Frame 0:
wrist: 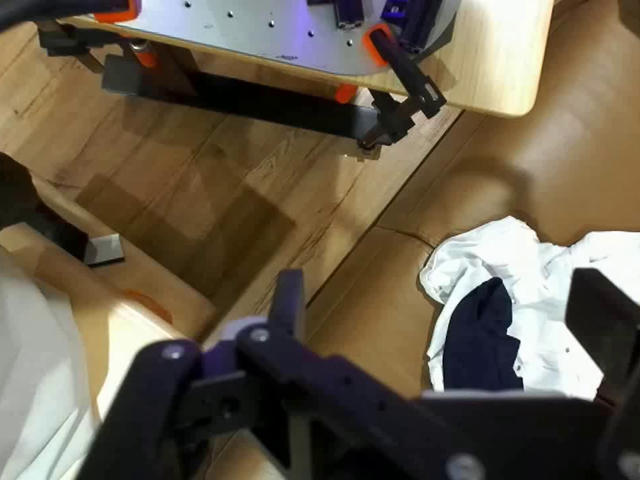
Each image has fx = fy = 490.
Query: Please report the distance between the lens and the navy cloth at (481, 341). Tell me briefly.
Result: 28.8 inches, roughly.
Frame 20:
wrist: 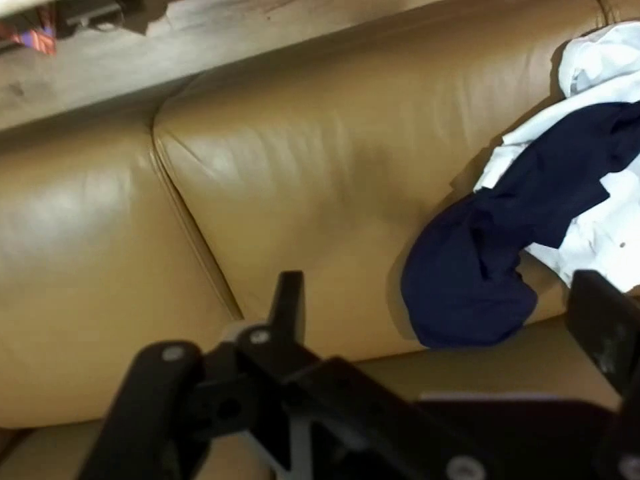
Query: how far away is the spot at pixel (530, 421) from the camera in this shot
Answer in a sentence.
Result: Its depth is about 3.5 inches.
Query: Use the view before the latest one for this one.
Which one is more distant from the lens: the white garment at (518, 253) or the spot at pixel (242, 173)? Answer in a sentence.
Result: That's the spot at pixel (242, 173).
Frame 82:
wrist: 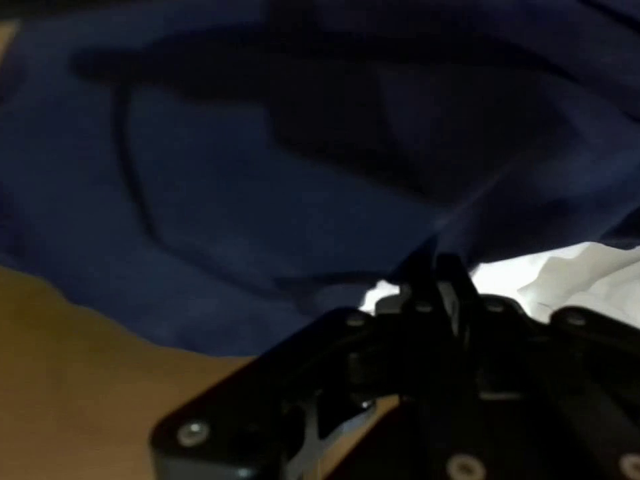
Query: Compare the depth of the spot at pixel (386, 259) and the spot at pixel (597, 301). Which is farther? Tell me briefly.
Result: The spot at pixel (597, 301).
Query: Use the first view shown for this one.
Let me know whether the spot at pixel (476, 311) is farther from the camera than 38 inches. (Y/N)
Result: N.
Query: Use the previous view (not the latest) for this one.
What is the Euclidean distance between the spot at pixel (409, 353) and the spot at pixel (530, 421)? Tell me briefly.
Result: Around 29.1 inches.
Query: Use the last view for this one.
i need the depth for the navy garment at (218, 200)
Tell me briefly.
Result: About 6.4 inches from the camera.
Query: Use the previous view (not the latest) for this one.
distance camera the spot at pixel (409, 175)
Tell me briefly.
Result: Close to 25.3 inches.
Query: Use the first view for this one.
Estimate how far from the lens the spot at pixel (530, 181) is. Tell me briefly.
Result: Estimated at 32.5 inches.
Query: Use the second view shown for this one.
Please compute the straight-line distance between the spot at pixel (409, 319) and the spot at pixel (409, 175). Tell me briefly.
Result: Roughly 9.5 inches.
